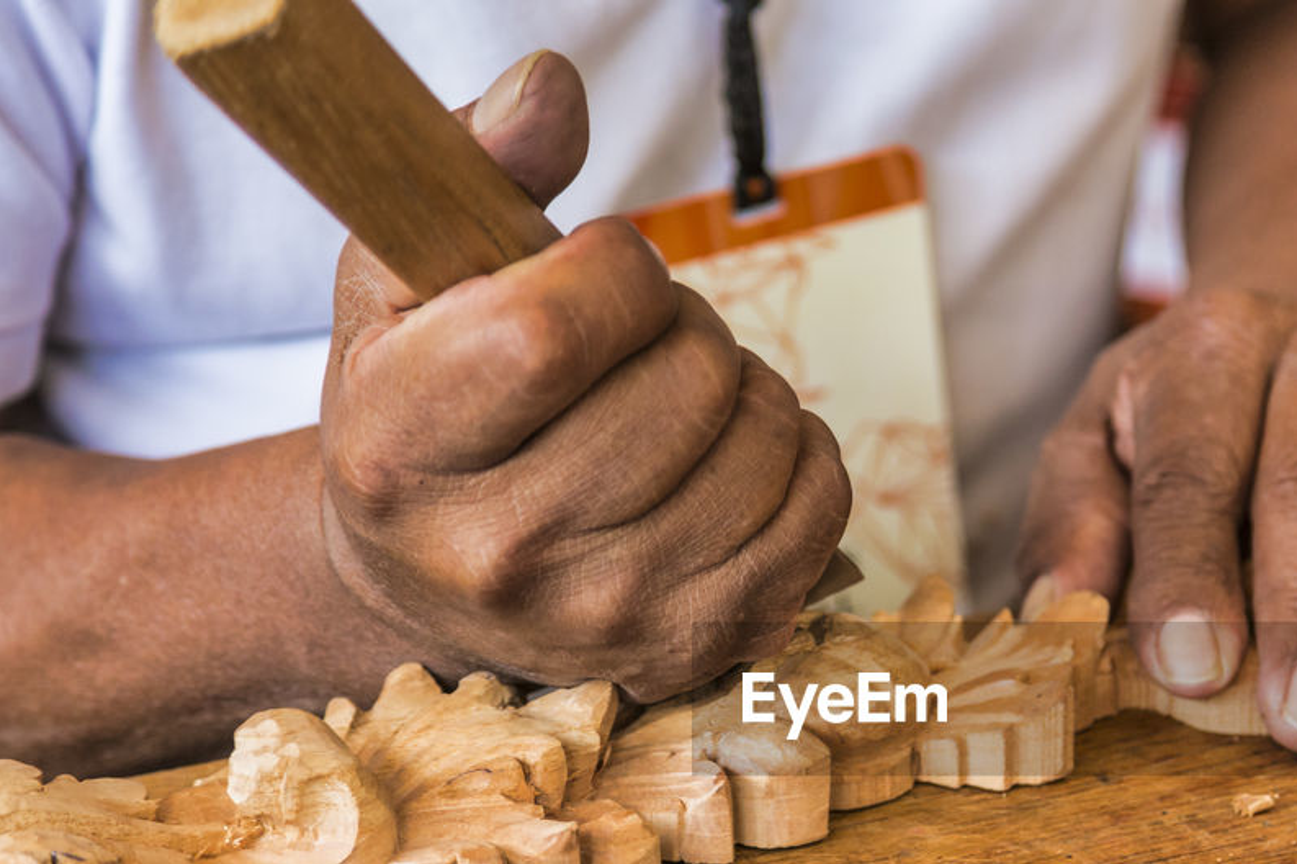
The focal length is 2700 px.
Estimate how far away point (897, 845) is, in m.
0.60
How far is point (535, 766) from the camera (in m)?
0.57
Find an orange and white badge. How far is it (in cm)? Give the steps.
Position in the image: (846, 342)
Edges: (782, 174), (959, 589)
Apparent span = √((959 - 782)² + (589 - 174)²) = 451 px
Actual span ≈ 12.6 cm
Depth = focal length · actual span / apparent span = 2700 · 12.6 / 451 = 75.4 cm
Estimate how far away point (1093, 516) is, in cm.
70.2
